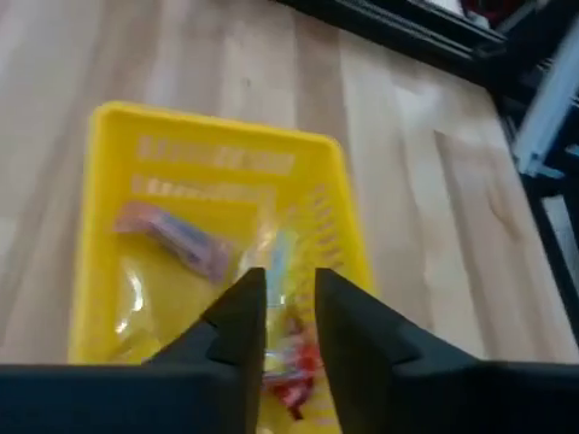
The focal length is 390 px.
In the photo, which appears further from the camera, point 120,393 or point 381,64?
point 381,64

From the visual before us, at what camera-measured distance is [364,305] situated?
0.269ft

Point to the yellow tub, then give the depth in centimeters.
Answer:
(118,217), 17.1 centimeters

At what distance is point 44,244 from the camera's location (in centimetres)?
16.9

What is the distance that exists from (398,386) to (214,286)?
145 millimetres

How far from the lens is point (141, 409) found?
35 millimetres

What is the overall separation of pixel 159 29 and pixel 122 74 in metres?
0.05

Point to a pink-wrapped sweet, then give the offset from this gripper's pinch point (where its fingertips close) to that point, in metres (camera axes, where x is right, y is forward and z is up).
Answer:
(173,239), offset (-0.057, 0.071, 0.009)

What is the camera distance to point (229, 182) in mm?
198

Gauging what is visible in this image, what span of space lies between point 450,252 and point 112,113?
0.778 feet

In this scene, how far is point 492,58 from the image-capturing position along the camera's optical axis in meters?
0.40

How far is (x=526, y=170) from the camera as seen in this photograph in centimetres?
37.7

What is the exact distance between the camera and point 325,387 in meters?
0.17

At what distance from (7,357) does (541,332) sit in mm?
323

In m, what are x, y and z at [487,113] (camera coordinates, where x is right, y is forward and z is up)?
(0.194, 0.399, 0.102)

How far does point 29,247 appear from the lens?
6.52 inches

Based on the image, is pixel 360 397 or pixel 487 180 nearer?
pixel 360 397

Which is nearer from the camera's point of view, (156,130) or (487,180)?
(156,130)

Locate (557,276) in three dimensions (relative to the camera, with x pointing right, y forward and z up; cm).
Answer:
(21.4, 32.7, -4.8)
